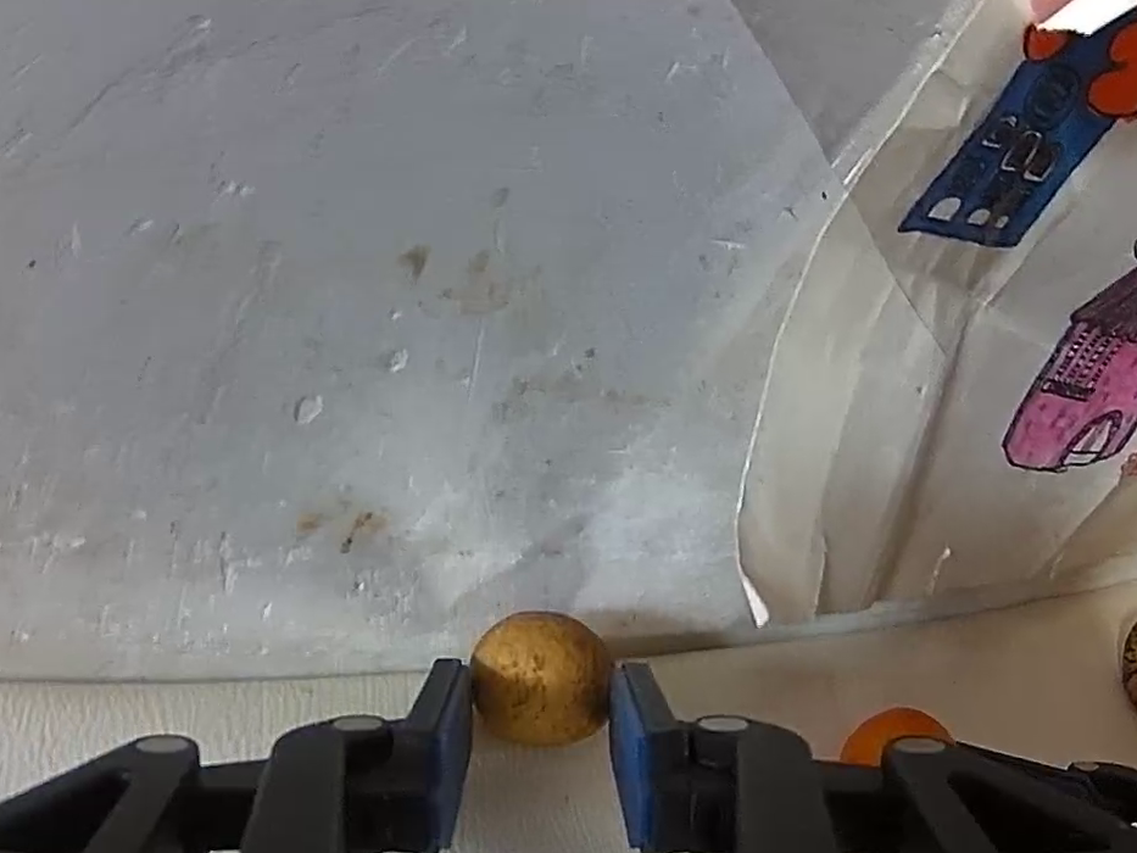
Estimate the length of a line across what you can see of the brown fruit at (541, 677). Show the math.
True size: about 2.5 cm
Endpoints: (541, 612), (541, 748)
Apparent size = 748 - 612 = 136 px
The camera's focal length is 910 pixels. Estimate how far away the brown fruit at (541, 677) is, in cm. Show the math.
Depth = focal length * true size / apparent size = 910 * 2.5 / 136 = 16.7 cm
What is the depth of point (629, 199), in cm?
11.9
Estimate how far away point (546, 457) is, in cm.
15.2
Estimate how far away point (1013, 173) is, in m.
0.140
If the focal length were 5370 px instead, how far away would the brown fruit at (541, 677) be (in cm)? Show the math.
Depth = focal length * true size / apparent size = 5370 * 2.5 / 136 = 98.7 cm
